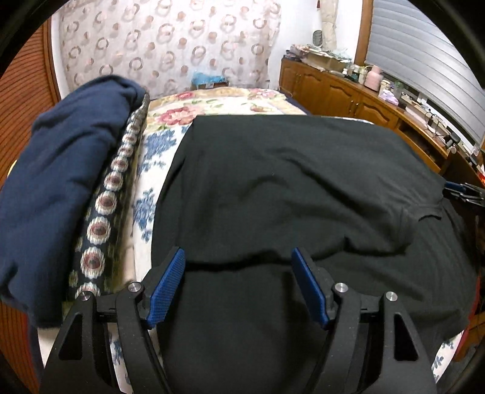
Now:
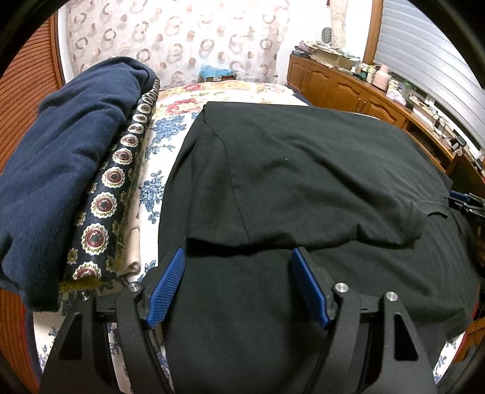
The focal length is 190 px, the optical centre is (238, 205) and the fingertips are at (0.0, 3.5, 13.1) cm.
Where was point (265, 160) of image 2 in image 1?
[253, 176]
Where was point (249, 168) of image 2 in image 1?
[237, 184]
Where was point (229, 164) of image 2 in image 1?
[217, 182]
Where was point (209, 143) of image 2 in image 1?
[197, 161]
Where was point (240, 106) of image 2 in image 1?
[229, 119]
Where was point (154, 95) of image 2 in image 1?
[143, 113]
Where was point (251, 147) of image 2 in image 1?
[239, 163]
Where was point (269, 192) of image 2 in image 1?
[257, 208]
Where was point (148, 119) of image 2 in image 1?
[138, 138]
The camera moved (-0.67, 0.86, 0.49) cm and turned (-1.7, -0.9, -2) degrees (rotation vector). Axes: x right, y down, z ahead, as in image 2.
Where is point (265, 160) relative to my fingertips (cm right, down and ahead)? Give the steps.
Match in image 1: (253, 176)
Lens distortion: too large to triangulate
Estimated depth ~ 16.0 cm
Right of the camera ~ 2.4 cm
Down from the camera ~ -3.9 cm
Offset = (right, down, depth) - fingertips = (2.4, -3.9, 16.0) - (0.0, 3.5, 13.1) = (2.4, -7.4, 2.9) cm
Between the fingers? no
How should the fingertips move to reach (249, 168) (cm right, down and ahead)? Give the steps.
Match in image 1: (237, 184)
Lens distortion: too large to triangulate
Estimated depth ~ 15.3 cm
Right of the camera = (x - centre x) * depth / focal length = (249 - 238) * 15.3 / 190 = 0.9 cm
Down from the camera = (y - centre y) * depth / focal length = (168 - 205) * 15.3 / 190 = -3.0 cm
Offset = (right, down, depth) - fingertips = (0.9, -3.0, 15.3) - (0.0, 3.5, 13.1) = (0.9, -6.5, 2.2) cm
Between the fingers? no
